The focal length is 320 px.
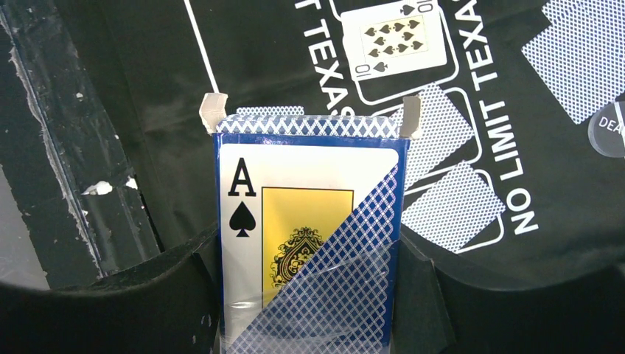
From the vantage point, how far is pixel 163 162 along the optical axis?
0.303 metres

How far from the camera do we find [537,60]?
0.942ft

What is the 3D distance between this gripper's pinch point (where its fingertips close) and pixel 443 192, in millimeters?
194

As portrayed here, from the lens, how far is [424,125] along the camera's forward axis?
0.294 metres

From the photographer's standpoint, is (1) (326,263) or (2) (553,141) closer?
(1) (326,263)

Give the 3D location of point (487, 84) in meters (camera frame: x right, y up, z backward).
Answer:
(0.159, 0.088, -0.290)

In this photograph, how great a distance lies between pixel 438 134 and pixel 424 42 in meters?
0.084

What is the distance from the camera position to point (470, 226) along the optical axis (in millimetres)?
300

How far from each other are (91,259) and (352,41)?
1.075ft

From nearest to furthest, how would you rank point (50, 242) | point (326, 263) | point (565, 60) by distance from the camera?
point (326, 263) < point (565, 60) < point (50, 242)

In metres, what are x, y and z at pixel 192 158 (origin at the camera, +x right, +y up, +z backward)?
(-0.114, 0.020, -0.302)

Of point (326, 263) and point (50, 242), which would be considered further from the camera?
point (50, 242)

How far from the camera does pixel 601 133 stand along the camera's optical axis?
0.951 ft

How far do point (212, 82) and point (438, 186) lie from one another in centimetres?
23.2

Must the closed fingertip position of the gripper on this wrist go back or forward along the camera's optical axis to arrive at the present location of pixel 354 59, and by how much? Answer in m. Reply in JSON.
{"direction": "forward", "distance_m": 0.142}

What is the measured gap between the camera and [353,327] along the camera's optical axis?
115mm

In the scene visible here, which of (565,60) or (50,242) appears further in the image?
(50,242)

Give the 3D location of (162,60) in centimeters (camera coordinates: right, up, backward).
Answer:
(-14.0, 11.2, -29.5)

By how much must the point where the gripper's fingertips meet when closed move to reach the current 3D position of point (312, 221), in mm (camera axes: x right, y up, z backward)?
(2, 5, 39)

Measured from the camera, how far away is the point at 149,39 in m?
0.294

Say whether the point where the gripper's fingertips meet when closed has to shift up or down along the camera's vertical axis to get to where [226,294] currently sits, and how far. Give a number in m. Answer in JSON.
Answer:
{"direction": "down", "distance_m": 0.022}

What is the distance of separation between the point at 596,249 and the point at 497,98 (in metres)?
0.172

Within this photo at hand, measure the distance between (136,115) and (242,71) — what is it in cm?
10.9

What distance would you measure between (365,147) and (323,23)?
0.226 m

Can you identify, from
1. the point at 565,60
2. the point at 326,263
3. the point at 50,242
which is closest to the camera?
the point at 326,263

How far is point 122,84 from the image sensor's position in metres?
0.298

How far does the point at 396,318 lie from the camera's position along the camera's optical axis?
0.120 metres
